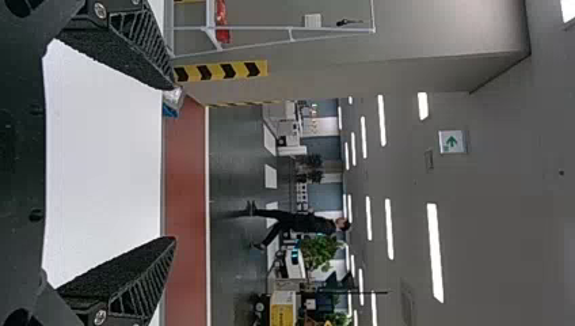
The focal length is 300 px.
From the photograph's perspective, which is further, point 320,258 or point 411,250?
point 320,258

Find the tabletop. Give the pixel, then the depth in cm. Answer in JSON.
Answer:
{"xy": [105, 170], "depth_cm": 45.7}

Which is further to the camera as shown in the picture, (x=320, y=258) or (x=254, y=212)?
(x=320, y=258)

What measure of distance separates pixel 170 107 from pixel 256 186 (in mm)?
3765

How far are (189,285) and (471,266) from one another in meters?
2.801

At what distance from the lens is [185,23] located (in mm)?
2314

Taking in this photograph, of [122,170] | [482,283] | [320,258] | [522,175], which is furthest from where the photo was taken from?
[320,258]

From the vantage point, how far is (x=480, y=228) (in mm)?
2808

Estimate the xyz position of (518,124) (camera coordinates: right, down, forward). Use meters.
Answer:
(1.726, -0.285, 2.220)

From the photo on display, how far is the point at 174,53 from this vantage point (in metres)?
2.264

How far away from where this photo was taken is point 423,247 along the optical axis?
4354mm

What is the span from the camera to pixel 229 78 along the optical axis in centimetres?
230.7

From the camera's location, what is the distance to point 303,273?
6936 millimetres

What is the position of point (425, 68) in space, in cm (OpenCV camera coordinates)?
(104.8, -73.2, 230.4)

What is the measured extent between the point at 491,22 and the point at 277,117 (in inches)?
222.39

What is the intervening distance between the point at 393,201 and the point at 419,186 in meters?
1.581

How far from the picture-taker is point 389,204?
6223 mm

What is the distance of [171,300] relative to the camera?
7.653 ft
